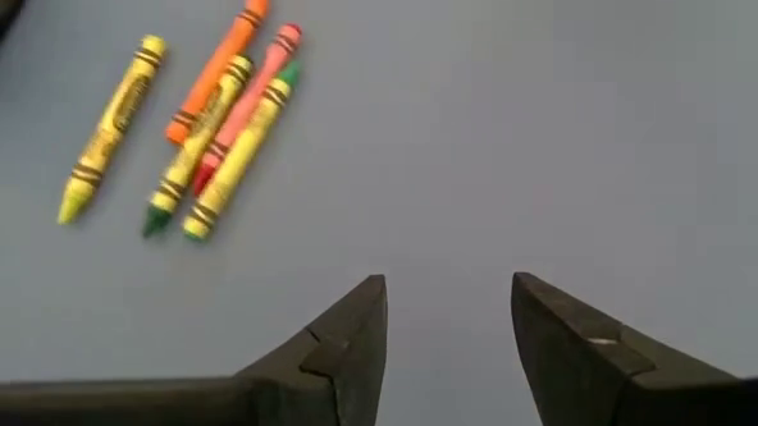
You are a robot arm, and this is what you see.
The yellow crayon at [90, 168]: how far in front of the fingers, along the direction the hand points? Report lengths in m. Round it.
Approximately 0.07 meters.
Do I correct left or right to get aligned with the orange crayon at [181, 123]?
Left, judging by the image.
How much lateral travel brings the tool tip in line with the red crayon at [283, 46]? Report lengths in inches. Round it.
Something like 3 inches left.
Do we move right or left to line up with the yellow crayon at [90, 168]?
left
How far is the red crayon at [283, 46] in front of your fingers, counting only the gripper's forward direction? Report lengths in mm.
I'd say 120 millimeters.
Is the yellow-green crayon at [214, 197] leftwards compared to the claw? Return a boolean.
True
